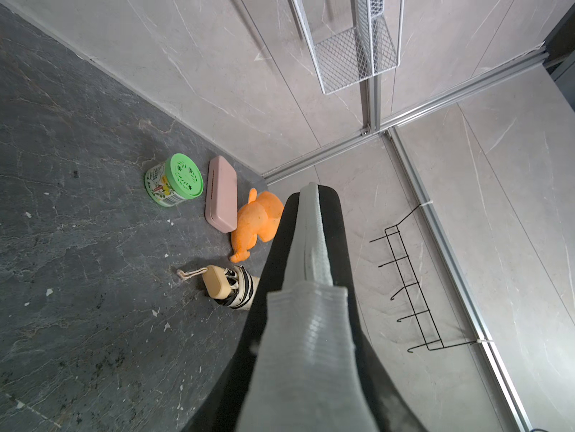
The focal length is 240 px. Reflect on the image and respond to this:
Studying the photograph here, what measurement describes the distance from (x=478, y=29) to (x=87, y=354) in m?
0.882

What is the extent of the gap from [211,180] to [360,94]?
1.456ft

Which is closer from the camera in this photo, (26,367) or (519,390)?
(26,367)

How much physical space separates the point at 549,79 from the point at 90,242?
1.139 meters

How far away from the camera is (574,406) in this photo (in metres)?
0.547

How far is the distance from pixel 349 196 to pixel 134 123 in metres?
0.637

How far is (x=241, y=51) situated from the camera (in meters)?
0.425

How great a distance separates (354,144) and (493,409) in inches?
31.29

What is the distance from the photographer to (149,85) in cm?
43.1

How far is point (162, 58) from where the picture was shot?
39.8 cm

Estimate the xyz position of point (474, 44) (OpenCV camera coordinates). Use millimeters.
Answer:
(479, -410, 570)

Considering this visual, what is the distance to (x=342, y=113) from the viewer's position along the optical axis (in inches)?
27.25

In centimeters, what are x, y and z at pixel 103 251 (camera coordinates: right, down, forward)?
(-20.8, 3.7, 29.1)

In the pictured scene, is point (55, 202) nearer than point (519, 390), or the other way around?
point (55, 202)

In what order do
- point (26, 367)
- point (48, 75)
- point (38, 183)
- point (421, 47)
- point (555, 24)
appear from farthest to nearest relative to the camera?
1. point (555, 24)
2. point (421, 47)
3. point (48, 75)
4. point (38, 183)
5. point (26, 367)

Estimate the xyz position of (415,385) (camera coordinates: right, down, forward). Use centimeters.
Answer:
(36.6, 45.1, 68.0)

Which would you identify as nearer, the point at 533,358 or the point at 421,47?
the point at 421,47

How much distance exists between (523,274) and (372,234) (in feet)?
1.330

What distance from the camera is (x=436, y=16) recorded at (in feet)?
1.518

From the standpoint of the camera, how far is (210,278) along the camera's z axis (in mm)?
403

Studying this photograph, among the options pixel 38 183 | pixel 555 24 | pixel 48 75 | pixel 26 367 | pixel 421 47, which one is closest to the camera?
pixel 26 367

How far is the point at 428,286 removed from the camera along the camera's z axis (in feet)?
2.299

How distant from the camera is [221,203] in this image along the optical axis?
496 millimetres
